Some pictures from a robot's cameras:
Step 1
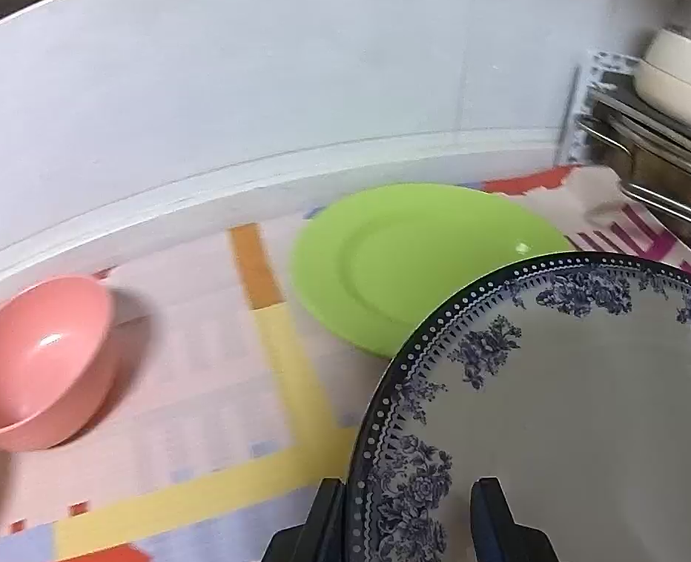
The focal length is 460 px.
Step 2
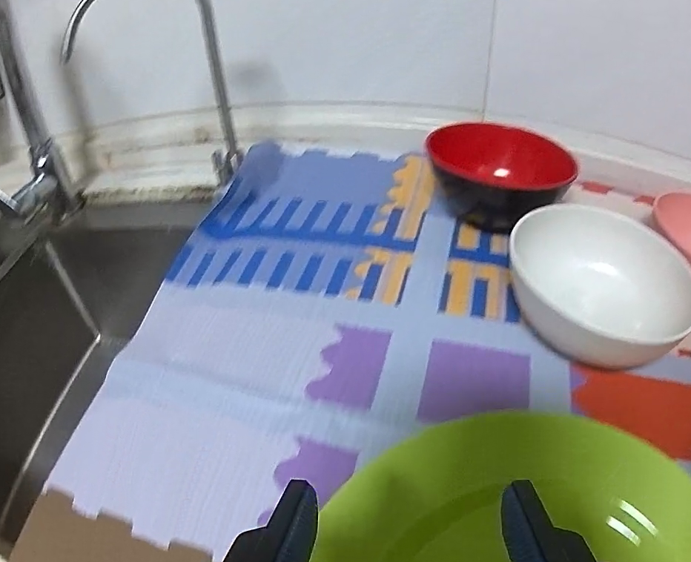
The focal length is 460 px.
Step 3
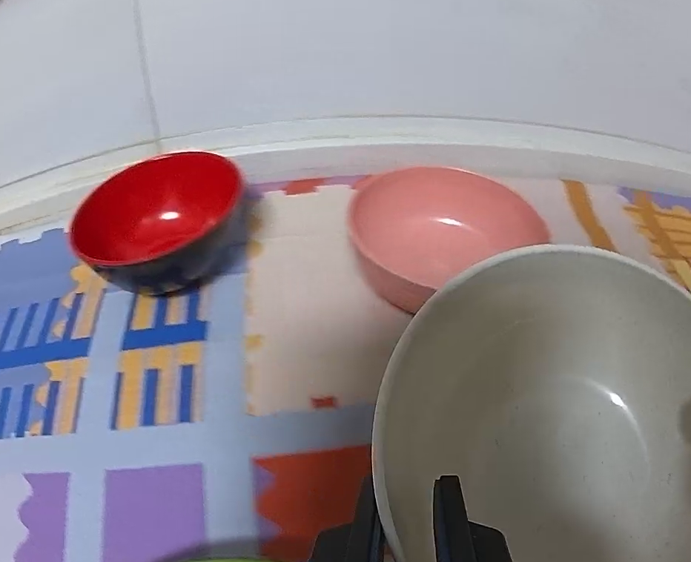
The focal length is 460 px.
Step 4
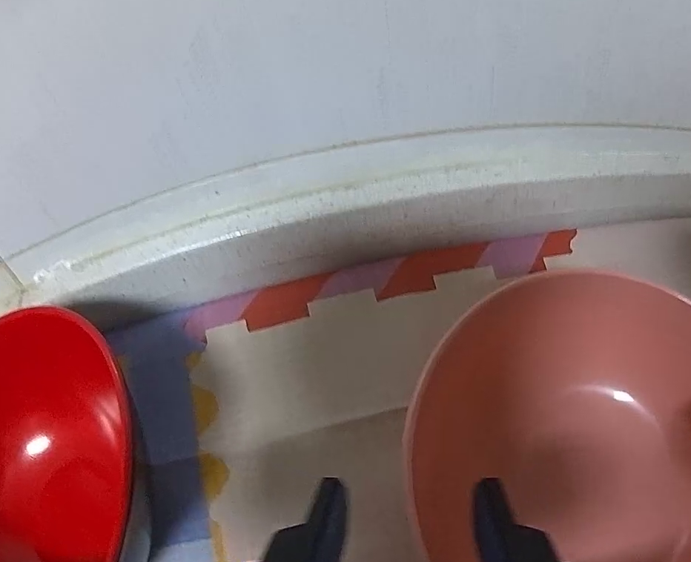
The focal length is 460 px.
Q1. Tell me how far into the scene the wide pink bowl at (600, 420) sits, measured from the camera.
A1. 0.132 m

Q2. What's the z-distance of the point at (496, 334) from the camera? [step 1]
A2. 0.140 m

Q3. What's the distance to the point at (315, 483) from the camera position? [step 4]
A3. 0.144 m

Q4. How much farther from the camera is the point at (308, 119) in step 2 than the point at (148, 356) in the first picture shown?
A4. 0.171 m

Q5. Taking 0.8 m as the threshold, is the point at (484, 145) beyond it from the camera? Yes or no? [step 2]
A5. no

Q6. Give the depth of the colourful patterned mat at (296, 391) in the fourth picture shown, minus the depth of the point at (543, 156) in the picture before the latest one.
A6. -0.217 m

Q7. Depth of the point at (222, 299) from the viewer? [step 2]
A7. 0.317 m

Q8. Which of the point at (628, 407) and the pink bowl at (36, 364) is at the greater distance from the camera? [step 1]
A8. the pink bowl at (36, 364)

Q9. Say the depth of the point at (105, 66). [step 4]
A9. 0.120 m

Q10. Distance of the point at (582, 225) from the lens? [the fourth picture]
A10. 0.195 m

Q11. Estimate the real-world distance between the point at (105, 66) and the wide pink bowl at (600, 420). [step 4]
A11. 0.202 m

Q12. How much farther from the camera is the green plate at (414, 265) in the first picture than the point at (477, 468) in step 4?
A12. 0.218 m

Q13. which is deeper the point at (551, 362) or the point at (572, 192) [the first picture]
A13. the point at (572, 192)

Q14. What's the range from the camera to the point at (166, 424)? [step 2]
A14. 0.241 m

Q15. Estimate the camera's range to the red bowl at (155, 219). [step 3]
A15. 0.316 m

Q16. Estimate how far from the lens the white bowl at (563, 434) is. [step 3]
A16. 0.134 m

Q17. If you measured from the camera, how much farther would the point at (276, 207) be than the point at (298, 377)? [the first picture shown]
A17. 0.116 m

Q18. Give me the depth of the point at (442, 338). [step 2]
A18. 0.271 m

